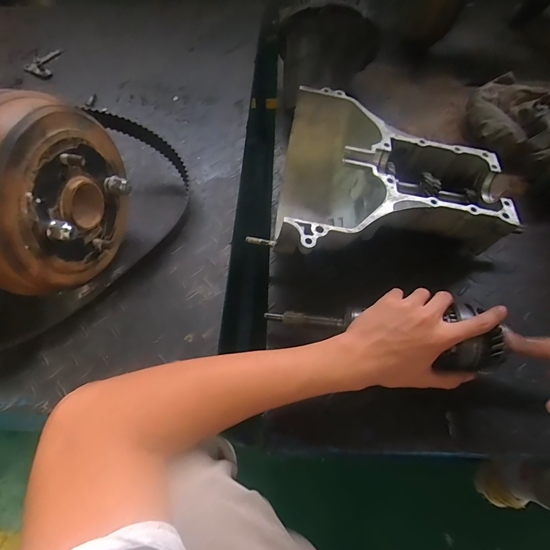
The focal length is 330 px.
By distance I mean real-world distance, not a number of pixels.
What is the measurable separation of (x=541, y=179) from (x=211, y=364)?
0.570 metres

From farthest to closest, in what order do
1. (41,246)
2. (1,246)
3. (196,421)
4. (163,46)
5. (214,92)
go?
1. (163,46)
2. (214,92)
3. (41,246)
4. (1,246)
5. (196,421)

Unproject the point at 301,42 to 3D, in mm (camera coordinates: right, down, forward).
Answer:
(46, -405, 574)

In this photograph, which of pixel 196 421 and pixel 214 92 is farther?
pixel 214 92

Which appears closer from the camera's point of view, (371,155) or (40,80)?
(371,155)

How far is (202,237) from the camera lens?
1.702 ft

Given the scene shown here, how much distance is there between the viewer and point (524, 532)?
775mm

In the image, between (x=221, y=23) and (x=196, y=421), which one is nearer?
(x=196, y=421)

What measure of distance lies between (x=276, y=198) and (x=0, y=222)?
36.0cm

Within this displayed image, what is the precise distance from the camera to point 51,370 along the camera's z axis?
42.1 centimetres

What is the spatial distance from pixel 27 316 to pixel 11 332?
0.027 meters

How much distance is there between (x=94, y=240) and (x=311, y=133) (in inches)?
13.98

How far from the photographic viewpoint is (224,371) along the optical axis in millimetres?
304

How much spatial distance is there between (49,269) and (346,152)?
393 millimetres

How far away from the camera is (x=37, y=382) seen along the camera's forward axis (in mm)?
413

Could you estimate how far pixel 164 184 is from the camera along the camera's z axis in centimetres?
57.8

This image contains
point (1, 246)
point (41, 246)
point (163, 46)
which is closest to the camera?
point (1, 246)

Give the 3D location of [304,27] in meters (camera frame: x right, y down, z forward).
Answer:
(0.051, -0.421, 0.560)

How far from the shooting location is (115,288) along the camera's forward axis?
0.483m

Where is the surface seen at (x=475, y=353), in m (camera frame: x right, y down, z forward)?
(0.228, 0.089, 0.374)

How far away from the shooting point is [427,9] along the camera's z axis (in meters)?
0.644

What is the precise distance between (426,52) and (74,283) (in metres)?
0.811

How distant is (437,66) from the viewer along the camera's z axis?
2.339 ft
